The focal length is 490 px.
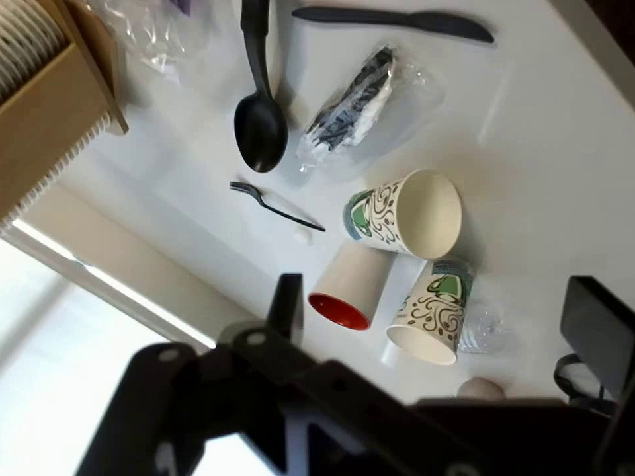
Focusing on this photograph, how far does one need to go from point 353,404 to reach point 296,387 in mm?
12

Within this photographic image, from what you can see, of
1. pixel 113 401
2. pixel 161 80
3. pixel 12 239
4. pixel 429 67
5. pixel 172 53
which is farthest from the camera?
pixel 12 239

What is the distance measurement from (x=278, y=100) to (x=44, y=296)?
2.905 ft

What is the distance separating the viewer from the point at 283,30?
42.0cm

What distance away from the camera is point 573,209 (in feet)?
1.405

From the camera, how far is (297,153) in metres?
0.516

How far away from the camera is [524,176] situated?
42.3 cm

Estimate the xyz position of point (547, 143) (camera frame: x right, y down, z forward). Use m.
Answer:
(0.186, -0.076, 0.384)

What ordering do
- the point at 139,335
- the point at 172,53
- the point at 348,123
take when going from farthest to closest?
1. the point at 139,335
2. the point at 172,53
3. the point at 348,123

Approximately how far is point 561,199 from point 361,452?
41.3 centimetres

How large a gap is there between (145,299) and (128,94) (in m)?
0.654

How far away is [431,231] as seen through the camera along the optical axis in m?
0.485

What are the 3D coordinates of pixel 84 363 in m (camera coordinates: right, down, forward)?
(-0.534, 0.290, 1.140)

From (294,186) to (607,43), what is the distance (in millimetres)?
389

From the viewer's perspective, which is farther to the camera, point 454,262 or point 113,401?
point 454,262

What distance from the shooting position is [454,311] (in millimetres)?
553

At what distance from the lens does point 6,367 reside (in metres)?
1.072

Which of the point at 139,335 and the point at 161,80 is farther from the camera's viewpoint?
the point at 139,335

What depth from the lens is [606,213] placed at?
41.2 cm

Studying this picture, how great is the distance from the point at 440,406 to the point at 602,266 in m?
0.456

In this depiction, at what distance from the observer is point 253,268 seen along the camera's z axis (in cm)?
96.3

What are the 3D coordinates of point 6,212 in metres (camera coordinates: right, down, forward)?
(-0.333, -0.027, 0.539)

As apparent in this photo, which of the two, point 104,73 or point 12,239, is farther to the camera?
point 12,239
